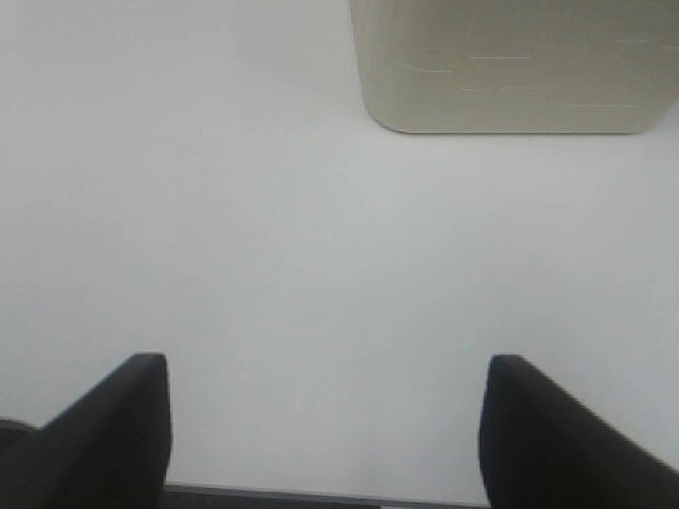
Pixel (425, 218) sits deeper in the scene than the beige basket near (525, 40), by 6.2 centimetres.
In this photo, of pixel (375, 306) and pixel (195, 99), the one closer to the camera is pixel (375, 306).
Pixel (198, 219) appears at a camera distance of 36.7 centimetres.
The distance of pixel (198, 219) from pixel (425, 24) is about 15.9 centimetres.
